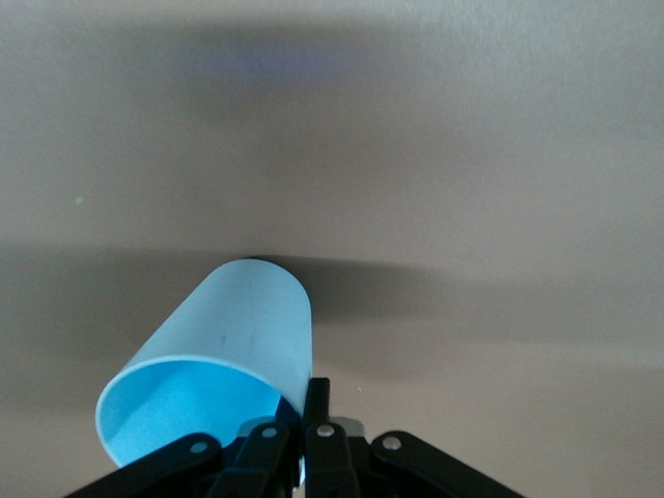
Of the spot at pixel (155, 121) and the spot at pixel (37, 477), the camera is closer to the spot at pixel (155, 121).
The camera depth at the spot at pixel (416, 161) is 6.9 inches.
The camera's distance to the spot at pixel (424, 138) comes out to 6.7 inches.
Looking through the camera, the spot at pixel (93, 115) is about 7.0 inches away.
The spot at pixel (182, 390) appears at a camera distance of 7.4 inches.
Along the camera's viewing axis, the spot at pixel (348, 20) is 6.0 inches out.
